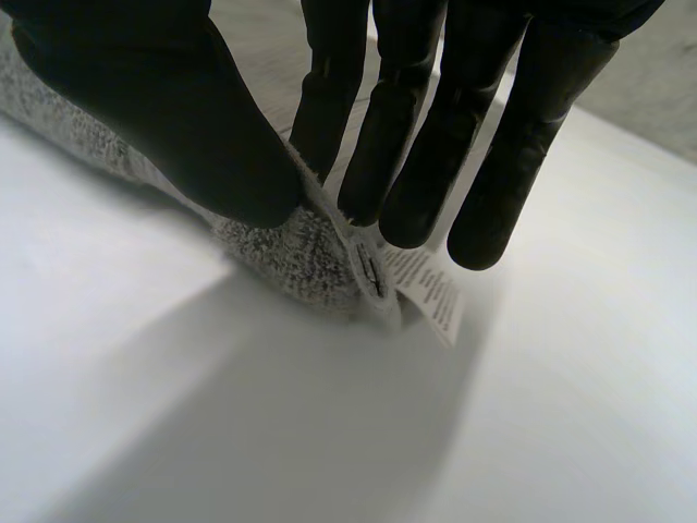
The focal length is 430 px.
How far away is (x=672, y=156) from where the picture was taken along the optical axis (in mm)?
539

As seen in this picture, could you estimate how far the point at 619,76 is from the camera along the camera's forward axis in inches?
21.64

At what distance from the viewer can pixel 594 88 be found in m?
0.566

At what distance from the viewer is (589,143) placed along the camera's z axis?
482 millimetres

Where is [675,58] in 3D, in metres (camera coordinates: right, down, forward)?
(0.401, -0.242, 0.515)

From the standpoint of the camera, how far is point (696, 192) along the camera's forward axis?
466mm

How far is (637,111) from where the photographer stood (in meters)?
0.555

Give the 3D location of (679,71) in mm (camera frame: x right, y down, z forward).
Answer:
(408, -228, 518)

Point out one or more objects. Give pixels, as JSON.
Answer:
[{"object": "white care label", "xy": [430, 290]}]

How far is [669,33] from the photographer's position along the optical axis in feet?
1.668

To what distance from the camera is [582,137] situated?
487 millimetres

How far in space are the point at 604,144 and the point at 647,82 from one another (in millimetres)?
128
